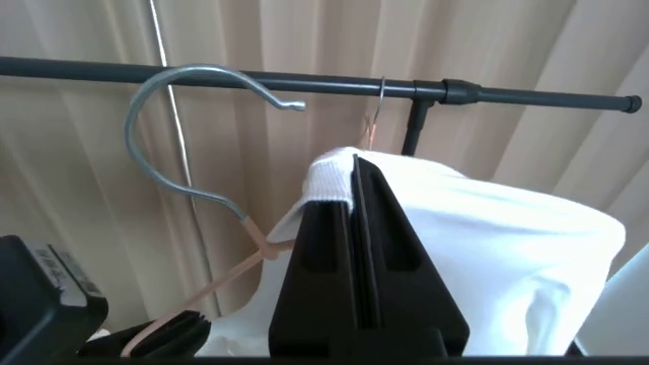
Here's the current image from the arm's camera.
Q: distance the surface at (522,74) and the surface at (121,237)
A: ~109 cm
Q: How much distance separates the camera from the surface at (582,80)?
A: ~75 cm
Q: 40 cm: is the surface at (121,237) farther than that from the camera? Reply YES or NO.
A: YES
Q: depth check: the surface at (611,68) beyond the surface at (121,229)? Reply YES or NO.
A: NO
Q: What's the depth of the surface at (522,74) in this frame?
A: ~73 cm
Q: How far do you reckon the surface at (121,229) is from the surface at (611,68)?
A: ~127 cm
Q: What's the camera's distance to the surface at (532,26)?
A: ~67 cm
